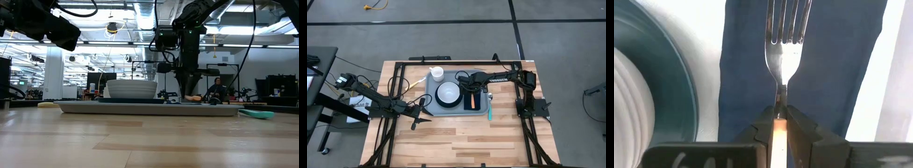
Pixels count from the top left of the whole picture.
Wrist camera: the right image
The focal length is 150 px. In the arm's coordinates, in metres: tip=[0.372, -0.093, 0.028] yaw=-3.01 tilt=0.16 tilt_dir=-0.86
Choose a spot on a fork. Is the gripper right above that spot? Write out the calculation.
Fork: at (787, 42)
Where the gripper would land: (778, 97)
Error right in the image ≈ 0.006 m
Error up in the image ≈ 0.049 m
Image right, in the arm's axes = (cos(yaw), sin(yaw)) = (cos(-3.01), sin(-3.01)) = (-0.991, -0.131)
Image up, in the arm's axes = (-sin(yaw), cos(yaw)) = (0.131, -0.991)
Move = error right × image right + error up × image up = 0.006 × (-0.991, -0.131) + 0.049 × (0.131, -0.991) = (0.000, -0.049) m
New position = tip + move = (0.372, -0.093) + (0.000, -0.049) = (0.372, -0.142) m
Length of the move = √(0.000² + (-0.049)²) = 0.049 m
Lined up (within 0.02 m)? 0.049 ≥ 0.02, so no
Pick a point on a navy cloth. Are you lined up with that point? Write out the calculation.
Navy cloth: at (838, 70)
Where the gripper would land: (778, 97)
Error right in the image ≈ 0.052 m
Error up in the image ≈ 0.025 m
Image right, in the arm's axes = (cos(yaw), sin(yaw)) = (cos(-3.01), sin(-3.01)) = (-0.991, -0.131)
Image up, in the arm's axes = (-sin(yaw), cos(yaw)) = (0.131, -0.991)
Move = error right × image right + error up × image up = 0.052 × (-0.991, -0.131) + 0.025 × (0.131, -0.991) = (-0.048, -0.032) m
New position = tip + move = (0.372, -0.093) + (-0.048, -0.032) = (0.324, -0.125) m
Length of the move = √((-0.048)² + (-0.032)²) = 0.058 m
Lined up (within 0.02 m)? 0.058 ≥ 0.02, so no
